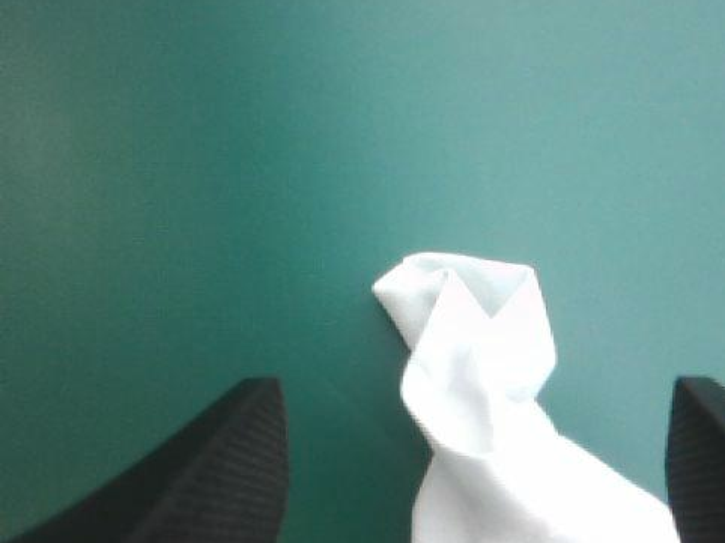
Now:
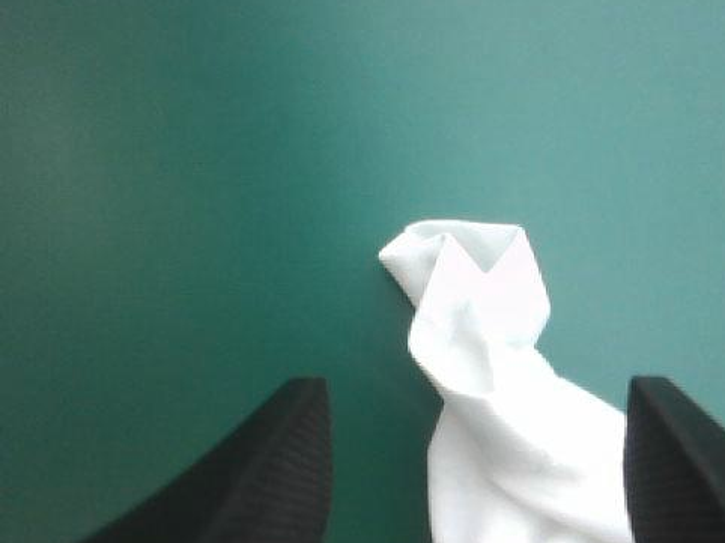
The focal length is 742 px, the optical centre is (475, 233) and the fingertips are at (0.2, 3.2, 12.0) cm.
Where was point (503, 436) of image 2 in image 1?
[499, 501]
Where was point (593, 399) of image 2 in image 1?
[596, 462]
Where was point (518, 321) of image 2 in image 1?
[521, 372]
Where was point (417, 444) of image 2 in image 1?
[401, 501]
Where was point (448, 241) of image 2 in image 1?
[451, 278]
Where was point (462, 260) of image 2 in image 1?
[465, 301]
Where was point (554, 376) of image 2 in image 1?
[555, 435]
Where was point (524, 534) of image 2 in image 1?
out of view
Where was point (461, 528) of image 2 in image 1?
out of view
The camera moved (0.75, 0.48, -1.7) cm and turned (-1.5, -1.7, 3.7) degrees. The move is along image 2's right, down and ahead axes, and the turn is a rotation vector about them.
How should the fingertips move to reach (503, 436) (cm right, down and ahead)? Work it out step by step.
Match in image 1: (499, 501)
Lens distortion: small
Without the rotation = (499, 501) rotated by (1.5, 1.7, -3.7) degrees = (537, 477)
Shift in y = 477 - 436 = 41 px
Pixels from centre = 477 - 233 = 244 px
Depth = (focal length * move down - pixels from centre * move ahead) / shift = (742 * 0.48 - 244 * (-1.7)) / 41 = (356.16 - (-414.8)) / 41 = 770.96 / 41 = 18.8 cm
Right of the camera = (x - centre x) * depth / focal length = (503 - 475) * 18.8 / 742 = 0.7 cm
Down from the camera = (y - centre y) * depth / focal length = (436 - 233) * 18.8 / 742 = 5.1 cm
From the fingertips = (right, down, depth) - fingertips = (0.7, 5.1, 18.8) - (0.2, 3.2, 12.0) = (0.5, 1.9, 6.8) cm
Between the fingers? no
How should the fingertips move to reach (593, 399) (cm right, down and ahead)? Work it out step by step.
Match in image 1: (596, 462)
Lens distortion: small
Without the rotation = (596, 462) rotated by (1.5, 1.7, -3.7) degrees = (632, 433)
Shift in x = 632 - 593 = 39 px
Pixels from centre = 632 - 475 = 157 px
Depth = (focal length * move right - pixels from centre * move ahead) / shift = (742 * 0.75 - 157 * (-1.7)) / 39 = (556.5 - (-266.9)) / 39 = 823.4 / 39 = 21.1 cm
Right of the camera = (x - centre x) * depth / focal length = (593 - 475) * 21.1 / 742 = 3.4 cm
Down from the camera = (y - centre y) * depth / focal length = (399 - 233) * 21.1 / 742 = 4.7 cm
From the fingertips = (right, down, depth) - fingertips = (3.4, 4.7, 21.1) - (0.2, 3.2, 12.0) = (3.2, 1.5, 9.1) cm
Between the fingers? no
